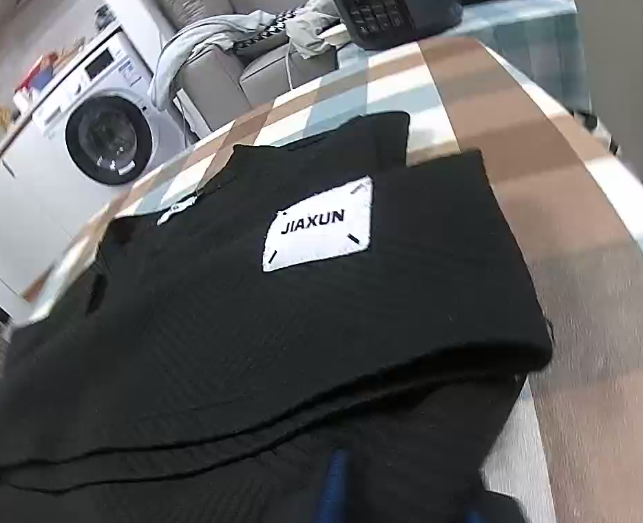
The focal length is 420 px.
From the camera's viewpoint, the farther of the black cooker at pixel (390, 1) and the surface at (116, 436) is the black cooker at pixel (390, 1).
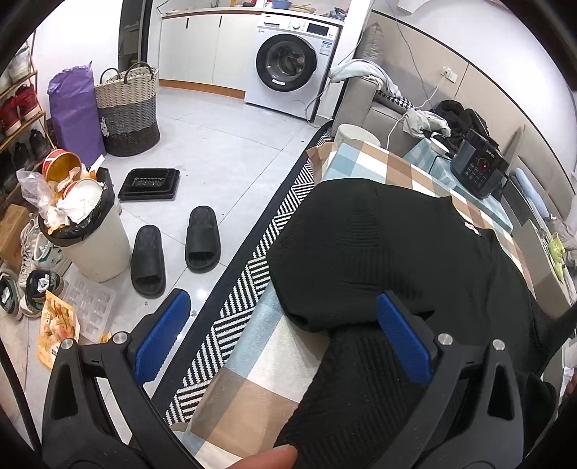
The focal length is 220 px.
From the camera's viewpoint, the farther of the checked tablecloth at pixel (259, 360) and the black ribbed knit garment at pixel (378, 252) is the black ribbed knit garment.
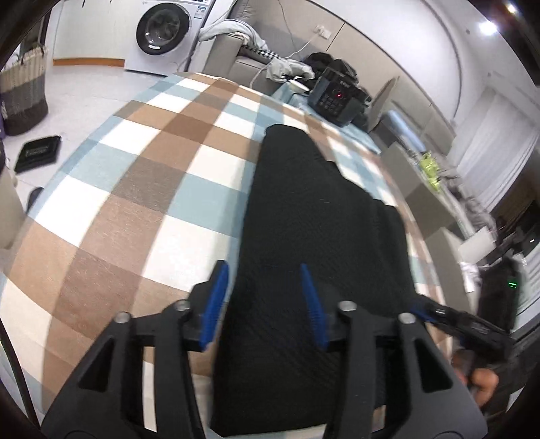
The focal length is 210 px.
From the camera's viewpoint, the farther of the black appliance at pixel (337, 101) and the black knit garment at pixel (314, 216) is the black appliance.
